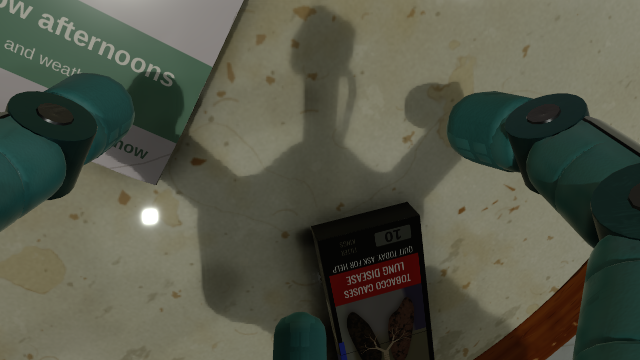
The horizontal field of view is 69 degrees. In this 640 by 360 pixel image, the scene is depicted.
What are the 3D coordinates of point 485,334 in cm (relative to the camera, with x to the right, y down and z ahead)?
(9.1, 8.5, 25.6)

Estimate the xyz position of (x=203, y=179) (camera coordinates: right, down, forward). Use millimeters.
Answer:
(-48, 0, 193)

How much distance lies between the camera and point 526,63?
20.3cm

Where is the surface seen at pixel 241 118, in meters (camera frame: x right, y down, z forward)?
(-0.031, -0.025, 0.187)

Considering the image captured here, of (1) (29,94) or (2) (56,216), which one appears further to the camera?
(2) (56,216)

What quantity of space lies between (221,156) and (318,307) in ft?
0.293

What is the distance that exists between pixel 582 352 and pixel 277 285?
0.168 m

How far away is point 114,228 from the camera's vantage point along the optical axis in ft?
0.632

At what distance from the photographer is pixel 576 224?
0.277 ft

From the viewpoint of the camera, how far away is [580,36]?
0.204 metres

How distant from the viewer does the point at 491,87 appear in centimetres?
20.4

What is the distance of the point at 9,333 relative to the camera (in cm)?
20.0

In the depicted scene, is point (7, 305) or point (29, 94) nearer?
point (29, 94)

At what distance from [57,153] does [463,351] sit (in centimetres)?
23.3

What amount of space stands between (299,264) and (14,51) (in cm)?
13.7

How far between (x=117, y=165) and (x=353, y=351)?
13.5cm

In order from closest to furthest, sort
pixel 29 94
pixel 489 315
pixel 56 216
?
pixel 29 94 < pixel 56 216 < pixel 489 315

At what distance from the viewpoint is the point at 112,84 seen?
116 millimetres

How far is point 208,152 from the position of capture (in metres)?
0.189

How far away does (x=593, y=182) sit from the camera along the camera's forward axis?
3.19 inches

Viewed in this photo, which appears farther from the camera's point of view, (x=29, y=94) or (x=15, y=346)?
(x=15, y=346)

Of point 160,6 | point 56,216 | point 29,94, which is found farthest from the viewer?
point 56,216

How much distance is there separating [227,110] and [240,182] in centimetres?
3.1
